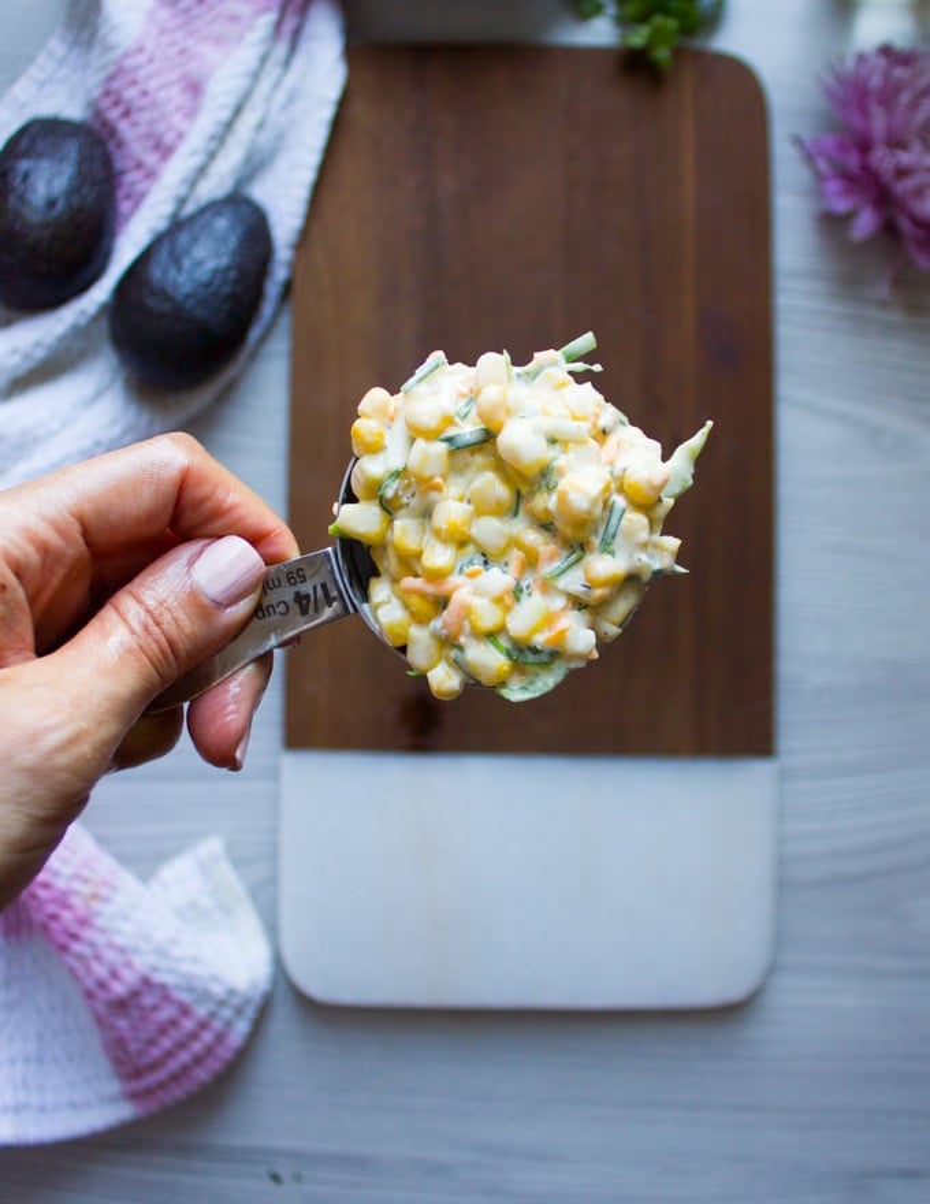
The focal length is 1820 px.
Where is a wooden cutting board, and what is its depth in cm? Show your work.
Position in the image: (527, 275)
Endpoints: (527, 51), (587, 751)
Apparent span = sqrt((587 - 527)^2 + (751 - 51)^2) = 703 px
Actual span: about 31.6 cm
Distance from the camera = focal length * actual span / apparent span = 1820 * 31.6 / 703 = 81.8 cm
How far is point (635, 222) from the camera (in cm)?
82.4
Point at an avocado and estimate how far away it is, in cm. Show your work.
Position in the image: (192, 294)
Endpoints: (137, 379), (253, 201)
Apparent span = sqrt((253 - 137)^2 + (379 - 201)^2) = 212 px
Actual span: about 9.1 cm
Distance from the camera = focal length * actual span / apparent span = 1820 * 9.1 / 212 = 78.1 cm
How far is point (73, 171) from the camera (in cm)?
77.4
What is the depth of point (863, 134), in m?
0.82
